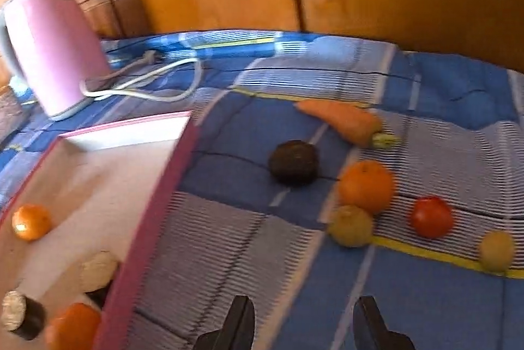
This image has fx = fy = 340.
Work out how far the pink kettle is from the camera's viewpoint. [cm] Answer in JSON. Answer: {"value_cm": 34.7}
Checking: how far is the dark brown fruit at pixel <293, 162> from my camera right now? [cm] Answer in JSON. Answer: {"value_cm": 25.1}
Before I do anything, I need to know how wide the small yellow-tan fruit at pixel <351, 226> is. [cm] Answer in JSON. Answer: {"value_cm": 2.8}
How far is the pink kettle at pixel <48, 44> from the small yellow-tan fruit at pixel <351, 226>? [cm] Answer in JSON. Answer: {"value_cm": 51.1}
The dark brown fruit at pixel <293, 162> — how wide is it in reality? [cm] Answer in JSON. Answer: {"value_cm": 3.8}
